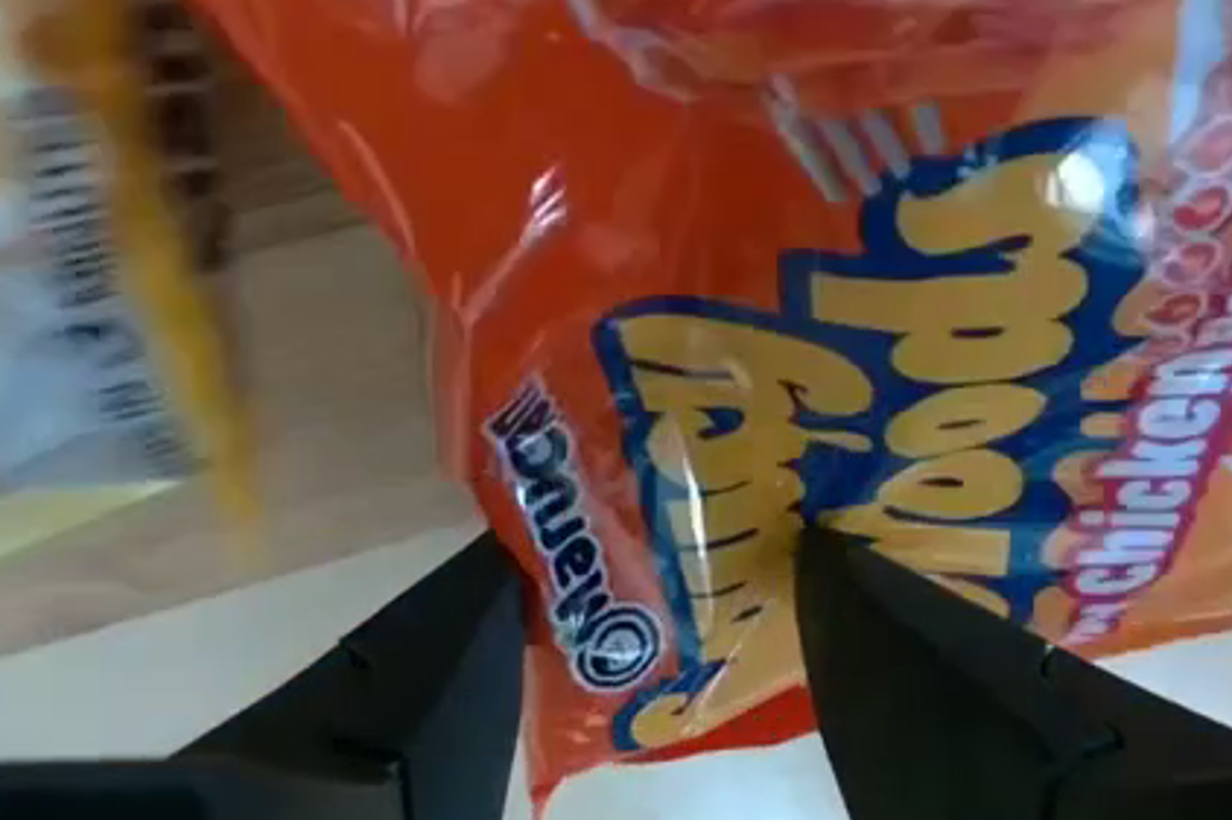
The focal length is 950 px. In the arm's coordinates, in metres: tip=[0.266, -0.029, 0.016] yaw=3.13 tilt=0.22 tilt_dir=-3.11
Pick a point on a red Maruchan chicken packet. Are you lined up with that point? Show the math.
Red Maruchan chicken packet: at (926, 194)
Going straight down, the gripper lands at: (661, 574)
Offset right in the picture ~ 0.018 m
Offset up in the picture ~ 0.044 m
Picture right, in the arm's axes = (cos(yaw), sin(yaw)) = (cos(3.13), sin(3.13)) = (-1.000, 0.012)
Picture up, in the arm's axes = (-sin(yaw), cos(yaw)) = (-0.012, -1.000)
Move = offset right * picture right + offset up * picture up = 0.018 * (-1.000, 0.012) + 0.044 * (-0.012, -1.000) = (-0.019, -0.044) m
Target = tip + move = (0.266, -0.029) + (-0.019, -0.044) = (0.247, -0.073) m
Length of the move = sqrt((-0.019)**2 + (-0.044)**2) = 0.048 m
Lined up (within 0.02 m)? 0.048 >= 0.02, so no
